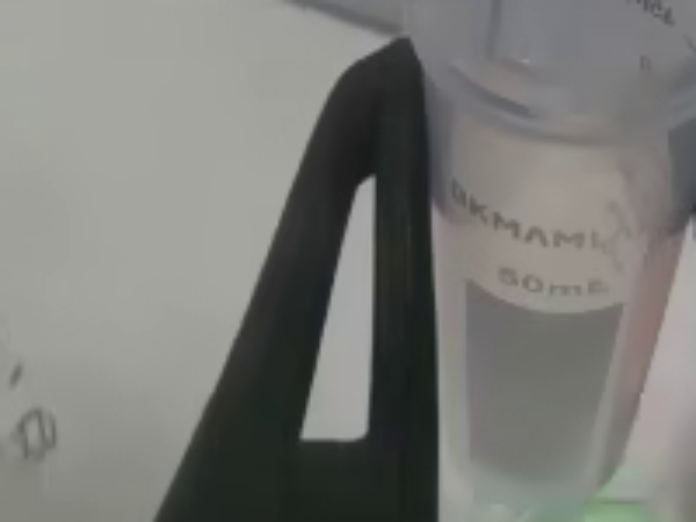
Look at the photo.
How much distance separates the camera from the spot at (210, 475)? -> Around 3.2 in.
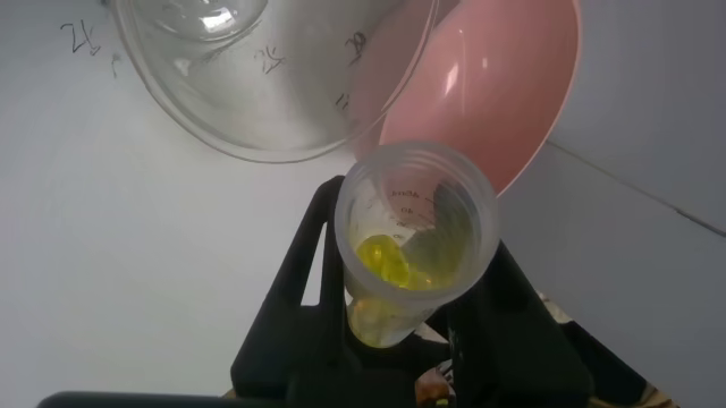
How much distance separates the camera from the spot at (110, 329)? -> Around 9.1 in.
